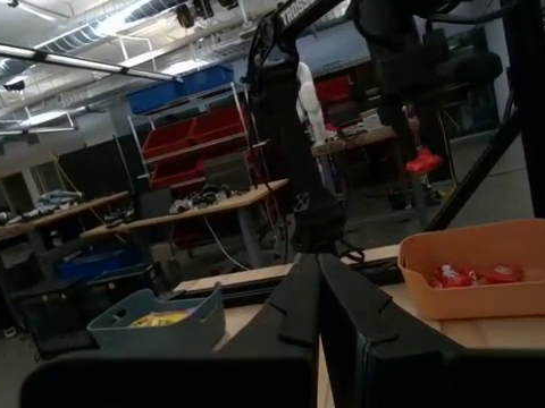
Of the two, point (52, 107) and point (210, 219), the one nearest the camera is point (210, 219).
As for point (183, 269) and point (528, 294), the farther away is point (183, 269).
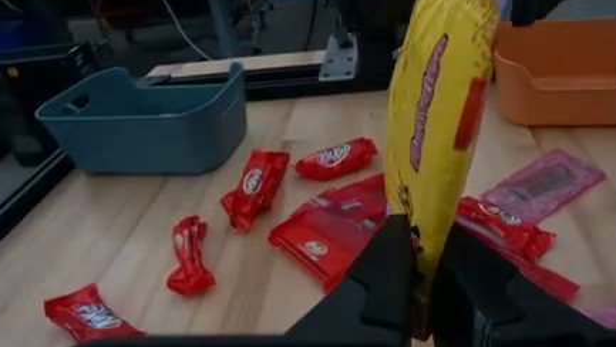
Of the two, point (90, 332) and point (556, 159), the one nearest the camera is point (90, 332).
As for point (290, 6) and point (226, 269), the farther away is point (290, 6).
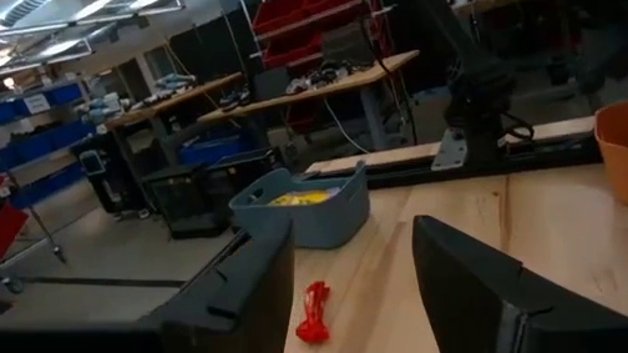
Of the two, point (437, 174) and point (122, 33), the one nearest the camera is point (437, 174).
As for point (45, 304) and point (122, 6), the farther away is point (122, 6).
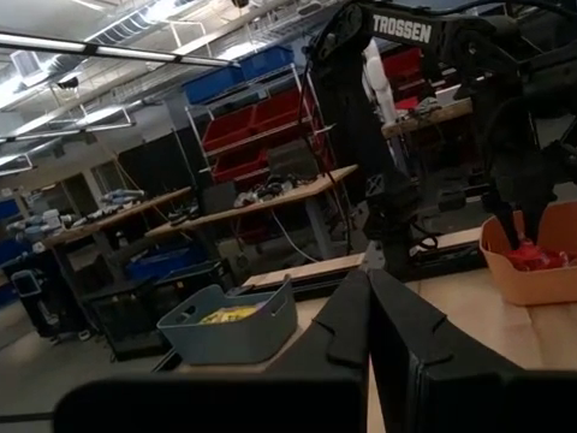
Of the two, point (215, 46) and point (12, 402), the one nearest the camera is point (12, 402).
As for point (283, 30) and point (463, 60), the farther away is point (283, 30).
